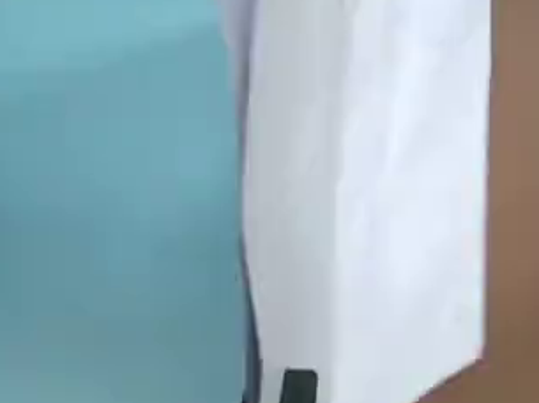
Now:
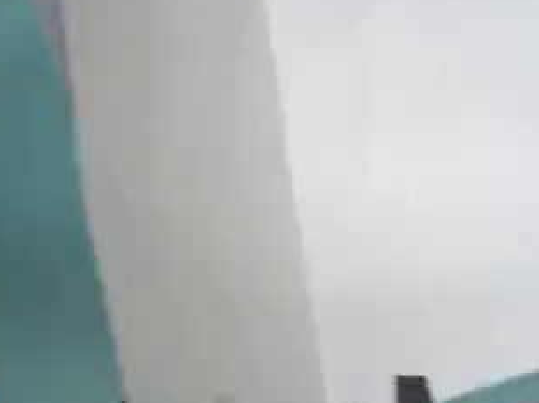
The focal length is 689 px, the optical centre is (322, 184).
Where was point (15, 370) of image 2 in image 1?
out of view
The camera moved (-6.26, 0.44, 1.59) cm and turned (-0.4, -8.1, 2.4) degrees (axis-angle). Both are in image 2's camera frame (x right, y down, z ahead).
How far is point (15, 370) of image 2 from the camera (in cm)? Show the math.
In image 1: out of view, so can't triangulate
Depth by eye: about 27.5 cm
